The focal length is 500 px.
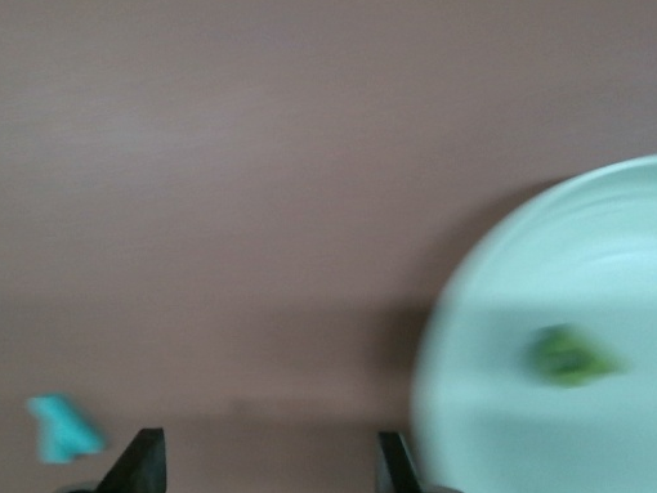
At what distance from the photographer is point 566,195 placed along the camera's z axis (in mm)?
207

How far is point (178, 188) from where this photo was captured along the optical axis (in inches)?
8.95

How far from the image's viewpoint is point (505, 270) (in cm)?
21.7

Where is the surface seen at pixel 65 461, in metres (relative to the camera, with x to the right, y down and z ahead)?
(-0.128, 0.104, 0.230)

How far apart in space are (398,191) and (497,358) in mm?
87

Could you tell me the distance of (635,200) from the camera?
216 mm

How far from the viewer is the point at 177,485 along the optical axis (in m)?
0.231

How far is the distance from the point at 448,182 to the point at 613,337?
0.332 feet

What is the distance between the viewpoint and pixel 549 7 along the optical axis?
0.227 m

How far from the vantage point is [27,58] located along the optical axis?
0.737 ft

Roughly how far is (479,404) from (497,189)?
0.318 feet

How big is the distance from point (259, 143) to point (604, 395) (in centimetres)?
19.3

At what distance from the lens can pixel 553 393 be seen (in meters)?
0.225

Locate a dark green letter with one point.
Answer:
(570,355)

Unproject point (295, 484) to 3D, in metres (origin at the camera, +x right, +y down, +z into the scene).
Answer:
(-0.016, 0.114, 0.232)
